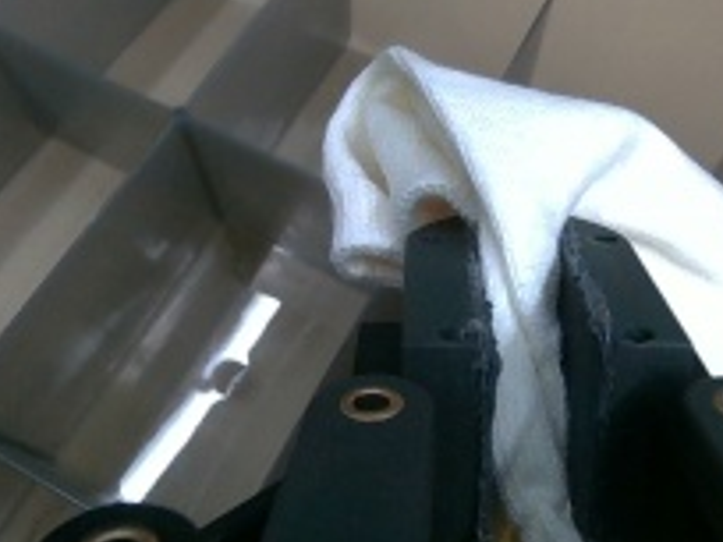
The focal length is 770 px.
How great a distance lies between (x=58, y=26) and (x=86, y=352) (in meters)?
0.091

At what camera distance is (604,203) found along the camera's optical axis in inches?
3.77

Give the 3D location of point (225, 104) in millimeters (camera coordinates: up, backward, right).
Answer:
(41, -189, -33)

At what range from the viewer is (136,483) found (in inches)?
7.59

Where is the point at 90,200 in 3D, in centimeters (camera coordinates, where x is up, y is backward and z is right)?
(2.0, -22.4, -7.5)

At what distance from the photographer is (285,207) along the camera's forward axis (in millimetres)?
190

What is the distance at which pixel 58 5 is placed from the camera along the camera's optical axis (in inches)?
8.29

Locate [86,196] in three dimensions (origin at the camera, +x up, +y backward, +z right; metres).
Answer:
(0.021, -0.224, -0.076)

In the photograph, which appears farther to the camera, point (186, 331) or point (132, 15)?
point (132, 15)

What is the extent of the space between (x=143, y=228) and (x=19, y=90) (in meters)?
0.061

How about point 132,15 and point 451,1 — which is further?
point 132,15

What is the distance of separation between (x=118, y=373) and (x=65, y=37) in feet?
0.310

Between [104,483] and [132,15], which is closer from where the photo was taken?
[104,483]

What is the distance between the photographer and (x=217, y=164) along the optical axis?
7.35 inches

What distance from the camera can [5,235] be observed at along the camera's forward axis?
0.723 ft

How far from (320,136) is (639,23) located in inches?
3.75

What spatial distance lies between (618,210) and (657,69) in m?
0.106

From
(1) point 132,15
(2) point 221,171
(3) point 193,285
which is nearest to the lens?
(2) point 221,171

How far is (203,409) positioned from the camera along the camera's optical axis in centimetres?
19.9

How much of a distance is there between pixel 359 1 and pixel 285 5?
0.036 metres

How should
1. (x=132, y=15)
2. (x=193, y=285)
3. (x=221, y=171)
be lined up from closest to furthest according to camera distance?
(x=221, y=171), (x=193, y=285), (x=132, y=15)

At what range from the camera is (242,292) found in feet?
0.688

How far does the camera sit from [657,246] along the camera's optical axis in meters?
0.095
